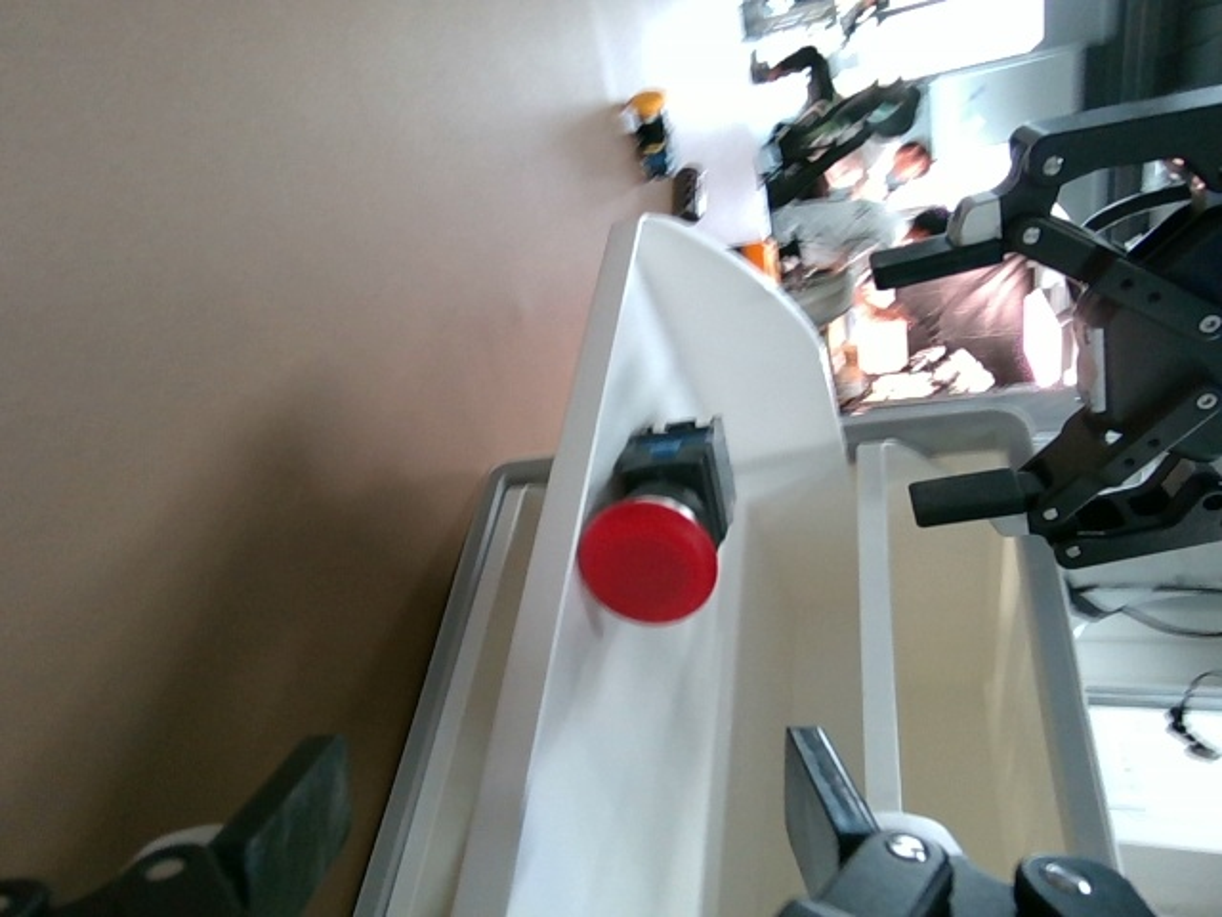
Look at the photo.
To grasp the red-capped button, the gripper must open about 1.4 inches.
